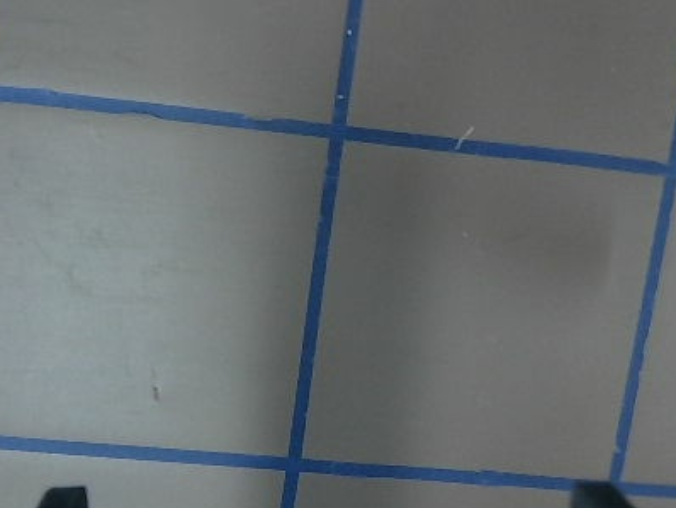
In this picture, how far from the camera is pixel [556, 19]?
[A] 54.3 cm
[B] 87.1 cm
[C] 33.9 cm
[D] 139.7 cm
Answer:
[A] 54.3 cm
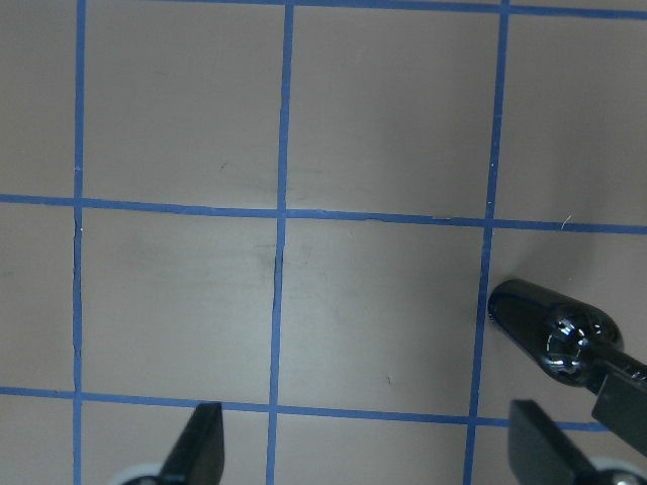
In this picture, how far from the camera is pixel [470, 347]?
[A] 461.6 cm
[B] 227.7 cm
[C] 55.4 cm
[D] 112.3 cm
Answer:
[C] 55.4 cm
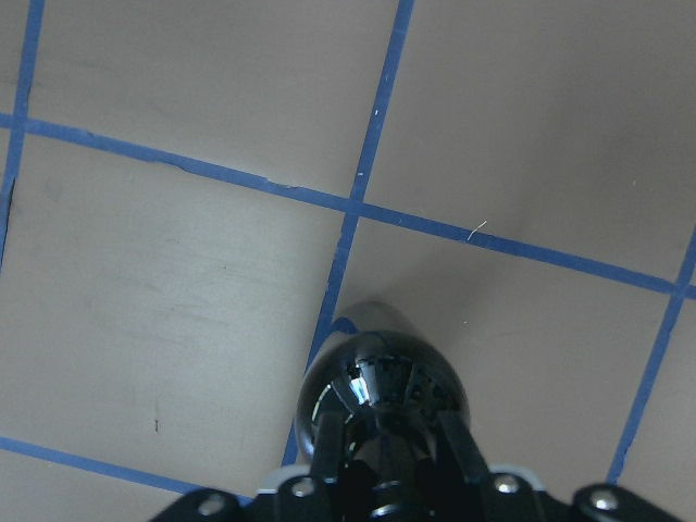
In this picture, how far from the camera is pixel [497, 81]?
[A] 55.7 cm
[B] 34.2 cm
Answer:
[B] 34.2 cm
